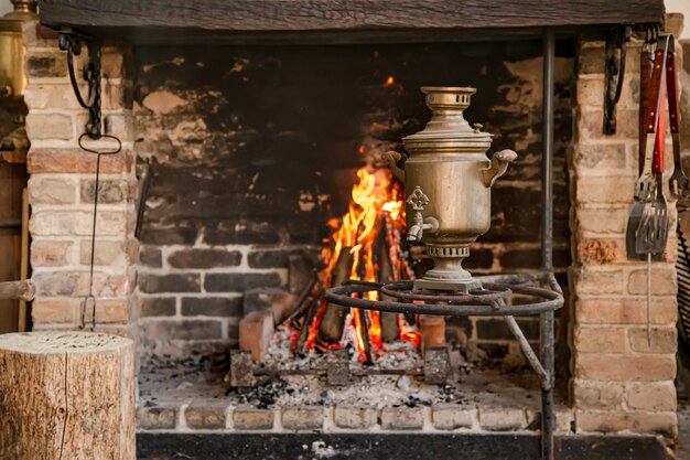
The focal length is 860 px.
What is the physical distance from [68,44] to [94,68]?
0.19 m

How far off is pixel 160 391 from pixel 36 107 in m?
1.21

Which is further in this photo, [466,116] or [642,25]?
[466,116]

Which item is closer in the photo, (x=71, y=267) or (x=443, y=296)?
(x=443, y=296)

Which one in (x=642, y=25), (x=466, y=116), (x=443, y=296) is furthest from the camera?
(x=466, y=116)

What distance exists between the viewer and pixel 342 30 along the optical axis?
3076mm

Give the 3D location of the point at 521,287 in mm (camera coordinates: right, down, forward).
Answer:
(497, 161, 2412)

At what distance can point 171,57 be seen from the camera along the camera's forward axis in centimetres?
373

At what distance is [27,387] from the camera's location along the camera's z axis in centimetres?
244

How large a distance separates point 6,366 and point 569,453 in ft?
6.62

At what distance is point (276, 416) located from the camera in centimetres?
328

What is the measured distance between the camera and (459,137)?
2301mm

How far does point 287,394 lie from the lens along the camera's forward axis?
3391 mm

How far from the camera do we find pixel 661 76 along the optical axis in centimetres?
296

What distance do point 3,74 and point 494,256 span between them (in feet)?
7.27

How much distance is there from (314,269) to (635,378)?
140 cm

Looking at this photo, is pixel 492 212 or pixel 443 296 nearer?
pixel 443 296

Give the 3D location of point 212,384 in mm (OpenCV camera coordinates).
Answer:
(-550, 640, 3561)

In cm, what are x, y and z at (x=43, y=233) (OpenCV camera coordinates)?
(-115, 1, 329)

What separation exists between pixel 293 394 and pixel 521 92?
1.60 m

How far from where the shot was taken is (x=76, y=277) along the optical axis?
3312mm

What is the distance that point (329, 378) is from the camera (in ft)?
11.2

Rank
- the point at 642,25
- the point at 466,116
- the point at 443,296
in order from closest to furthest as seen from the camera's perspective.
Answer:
the point at 443,296
the point at 642,25
the point at 466,116
